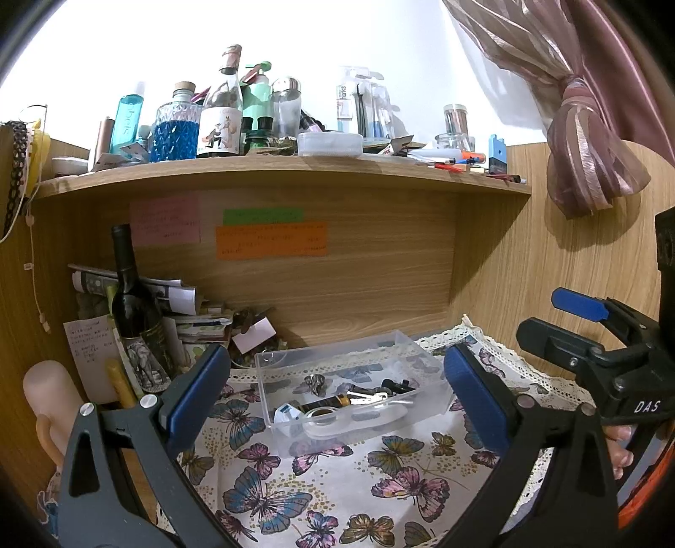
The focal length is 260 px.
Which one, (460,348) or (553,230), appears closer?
(460,348)

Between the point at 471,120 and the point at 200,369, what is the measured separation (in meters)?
0.70

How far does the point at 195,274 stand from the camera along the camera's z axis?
0.43m

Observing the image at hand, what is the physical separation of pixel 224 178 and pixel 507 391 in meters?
0.32

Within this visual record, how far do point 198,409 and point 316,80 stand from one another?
1.822ft

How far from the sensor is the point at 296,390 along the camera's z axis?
39.6cm

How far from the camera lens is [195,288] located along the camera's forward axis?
1.074ft

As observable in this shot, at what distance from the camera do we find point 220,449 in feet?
0.84

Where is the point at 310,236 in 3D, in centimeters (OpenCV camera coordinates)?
(-4.9, -6.7, 47.9)

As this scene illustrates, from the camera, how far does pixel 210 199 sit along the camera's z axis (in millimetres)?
404

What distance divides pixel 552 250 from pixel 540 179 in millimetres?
126

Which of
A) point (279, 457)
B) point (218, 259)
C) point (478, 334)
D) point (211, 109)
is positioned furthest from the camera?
point (478, 334)

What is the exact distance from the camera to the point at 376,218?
1.671ft

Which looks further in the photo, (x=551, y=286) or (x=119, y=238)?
(x=551, y=286)

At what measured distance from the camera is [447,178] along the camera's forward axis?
0.29m

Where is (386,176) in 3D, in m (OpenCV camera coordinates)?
(0.059, -0.114, 0.289)

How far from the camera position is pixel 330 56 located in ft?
1.34

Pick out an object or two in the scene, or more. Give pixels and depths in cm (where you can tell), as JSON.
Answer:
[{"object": "dark wine bottle", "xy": [133, 295], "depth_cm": 24.5}, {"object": "butterfly cloth", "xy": [338, 489], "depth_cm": 21.4}, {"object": "wooden shelf", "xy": [274, 171], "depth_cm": 24.1}, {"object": "curtain", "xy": [591, 139]}, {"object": "clear plastic box", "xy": [426, 398]}]
